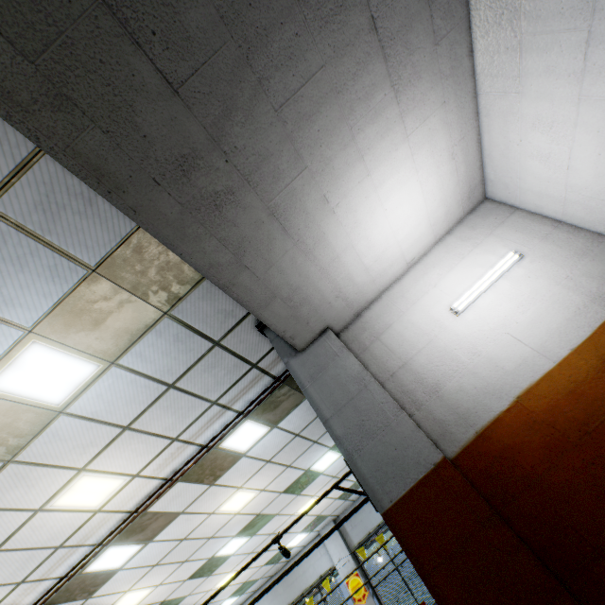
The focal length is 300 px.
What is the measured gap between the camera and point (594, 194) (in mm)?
2688

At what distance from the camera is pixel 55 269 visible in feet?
9.43

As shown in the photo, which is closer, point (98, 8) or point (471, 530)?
point (98, 8)

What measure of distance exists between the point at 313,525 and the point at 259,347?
31.8 ft

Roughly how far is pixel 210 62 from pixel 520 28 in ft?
7.43

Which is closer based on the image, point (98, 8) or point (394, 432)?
point (98, 8)

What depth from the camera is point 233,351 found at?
178 inches

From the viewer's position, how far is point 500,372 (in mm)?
2752

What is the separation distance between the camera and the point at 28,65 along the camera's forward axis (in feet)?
4.87

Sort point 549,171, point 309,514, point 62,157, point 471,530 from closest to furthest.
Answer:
point 62,157 → point 471,530 → point 549,171 → point 309,514

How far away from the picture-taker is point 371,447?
2740 millimetres

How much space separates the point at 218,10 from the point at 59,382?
3.90 metres

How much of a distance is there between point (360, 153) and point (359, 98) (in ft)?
1.32

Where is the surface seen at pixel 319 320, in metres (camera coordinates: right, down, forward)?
(0.21, 0.22, 3.55)

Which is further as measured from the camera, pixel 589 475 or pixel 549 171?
pixel 549 171

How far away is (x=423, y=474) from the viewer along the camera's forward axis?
2.44 metres

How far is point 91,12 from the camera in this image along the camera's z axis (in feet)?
4.89

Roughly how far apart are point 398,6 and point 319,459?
8.71 meters

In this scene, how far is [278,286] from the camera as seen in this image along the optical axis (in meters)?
2.98

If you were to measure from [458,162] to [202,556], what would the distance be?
33.7 ft

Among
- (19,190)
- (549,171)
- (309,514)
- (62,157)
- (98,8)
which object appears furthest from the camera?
(309,514)

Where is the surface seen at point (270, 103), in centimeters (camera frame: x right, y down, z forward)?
(-22, -137, 208)

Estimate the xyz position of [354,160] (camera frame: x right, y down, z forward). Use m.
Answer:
(0.45, -1.23, 2.62)
